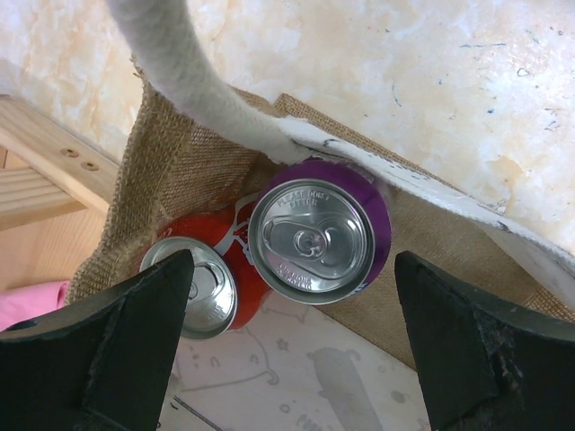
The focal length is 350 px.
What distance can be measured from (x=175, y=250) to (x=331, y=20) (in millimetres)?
177

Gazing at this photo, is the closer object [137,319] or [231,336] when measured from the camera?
[137,319]

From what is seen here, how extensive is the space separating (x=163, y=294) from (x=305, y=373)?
13.3 cm

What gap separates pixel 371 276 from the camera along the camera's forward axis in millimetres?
147

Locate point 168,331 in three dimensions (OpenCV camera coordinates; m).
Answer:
(-0.043, 0.041, 0.123)

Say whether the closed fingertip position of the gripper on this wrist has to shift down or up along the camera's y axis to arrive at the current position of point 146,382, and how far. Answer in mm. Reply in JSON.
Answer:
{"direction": "down", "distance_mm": 31}

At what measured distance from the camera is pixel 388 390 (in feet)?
0.763

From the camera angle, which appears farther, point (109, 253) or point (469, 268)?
point (469, 268)

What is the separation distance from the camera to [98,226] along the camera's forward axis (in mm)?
321

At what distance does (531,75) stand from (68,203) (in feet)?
1.050

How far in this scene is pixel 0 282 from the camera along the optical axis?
377mm

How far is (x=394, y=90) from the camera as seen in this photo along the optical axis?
0.226 m

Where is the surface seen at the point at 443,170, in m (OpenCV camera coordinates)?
(0.099, -0.030, 0.229)

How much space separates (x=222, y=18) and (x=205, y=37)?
0.019 meters

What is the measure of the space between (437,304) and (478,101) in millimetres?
162

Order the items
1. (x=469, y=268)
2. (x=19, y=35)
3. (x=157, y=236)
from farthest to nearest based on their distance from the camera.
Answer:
(x=19, y=35), (x=469, y=268), (x=157, y=236)

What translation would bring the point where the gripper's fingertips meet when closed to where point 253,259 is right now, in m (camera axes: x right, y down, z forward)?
(-0.017, -0.001, 0.002)

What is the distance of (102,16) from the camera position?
27.6 cm

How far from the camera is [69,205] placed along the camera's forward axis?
261 mm

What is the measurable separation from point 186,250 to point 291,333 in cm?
12.4

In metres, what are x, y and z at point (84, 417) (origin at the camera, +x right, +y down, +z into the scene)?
(-0.046, 0.045, 0.077)

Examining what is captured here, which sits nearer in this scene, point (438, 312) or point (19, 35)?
point (438, 312)

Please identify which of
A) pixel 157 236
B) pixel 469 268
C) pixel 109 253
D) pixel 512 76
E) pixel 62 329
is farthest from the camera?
pixel 469 268

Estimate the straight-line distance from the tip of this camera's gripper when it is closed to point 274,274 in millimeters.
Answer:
12

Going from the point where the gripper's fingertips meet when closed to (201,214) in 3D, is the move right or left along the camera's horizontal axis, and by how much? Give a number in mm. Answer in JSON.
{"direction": "left", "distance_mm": 48}

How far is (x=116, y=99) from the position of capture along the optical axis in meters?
0.290

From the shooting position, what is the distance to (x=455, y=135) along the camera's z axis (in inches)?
8.73
